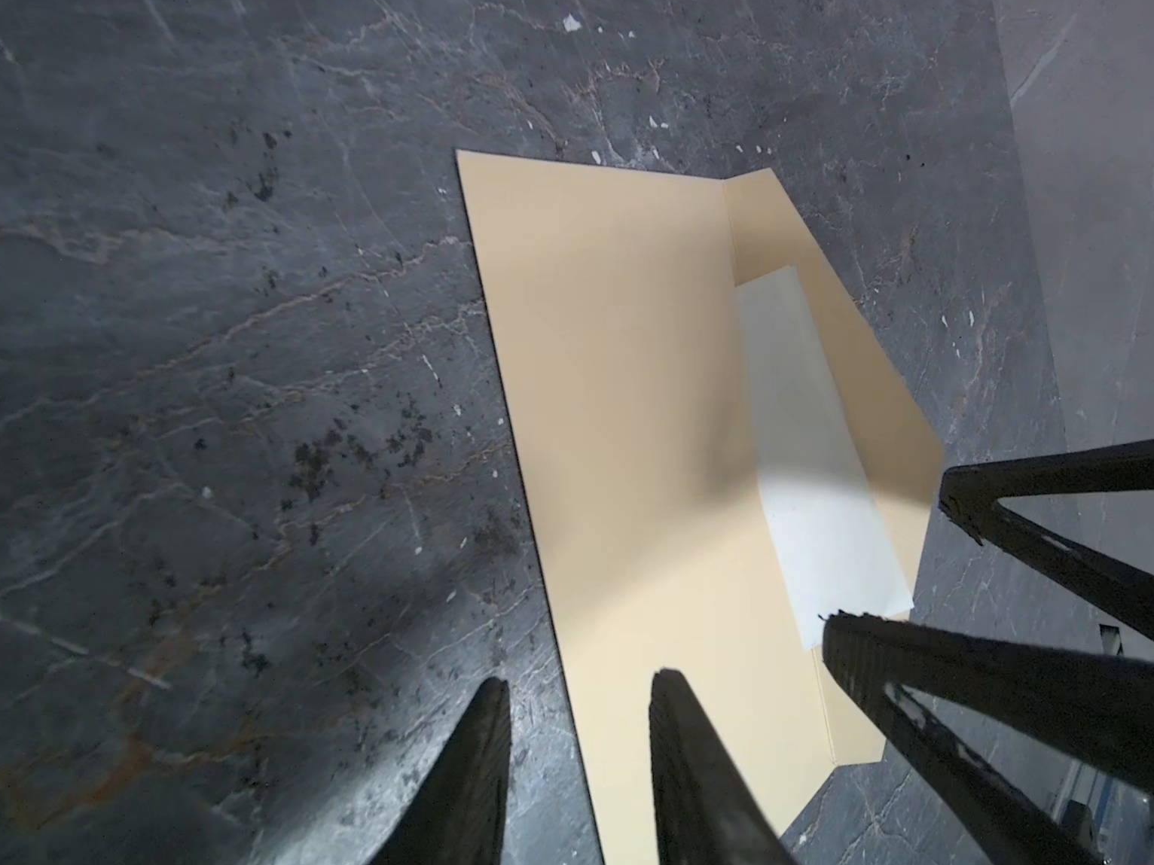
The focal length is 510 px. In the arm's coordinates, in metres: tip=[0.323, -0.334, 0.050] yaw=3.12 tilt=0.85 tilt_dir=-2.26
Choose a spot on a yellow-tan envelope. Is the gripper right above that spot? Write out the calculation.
Yellow-tan envelope: pixel (604, 384)
Going straight down, the gripper lands at: (492, 665)
Gap right in the image ≈ 0.034 m
Gap up in the image ≈ 0.070 m
Image right, in the arm's axes = (cos(yaw), sin(yaw)) = (cos(3.12), sin(3.12)) = (-1.000, 0.022)
Image up, in the arm's axes = (-sin(yaw), cos(yaw)) = (-0.022, -1.000)
Move = gap right * image right + gap up * image up = 0.034 * (-1.000, 0.022) + 0.070 * (-0.022, -1.000) = (-0.036, -0.069) m
Goal = tip + move = (0.323, -0.334) + (-0.036, -0.069) = (0.287, -0.403) m
Length of the move = sqrt((-0.036)^2 + (-0.069)^2) = 0.078 m
Lined up (within 0.02 m)? 0.078 >= 0.02, so no
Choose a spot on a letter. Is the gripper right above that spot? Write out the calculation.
Letter: pixel (799, 430)
Going straight down, the gripper lands at: (492, 665)
Gap right in the image ≈ 0.116 m
Gap up in the image ≈ 0.062 m
Image right, in the arm's axes = (cos(yaw), sin(yaw)) = (cos(3.12), sin(3.12)) = (-1.000, 0.022)
Image up, in the arm's axes = (-sin(yaw), cos(yaw)) = (-0.022, -1.000)
Move = gap right * image right + gap up * image up = 0.116 * (-1.000, 0.022) + 0.062 * (-0.022, -1.000) = (-0.117, -0.059) m
Goal = tip + move = (0.323, -0.334) + (-0.117, -0.059) = (0.206, -0.393) m
Length of the move = sqrt((-0.117)^2 + (-0.059)^2) = 0.131 m
Lined up (within 0.02 m)? 0.131 >= 0.02, so no
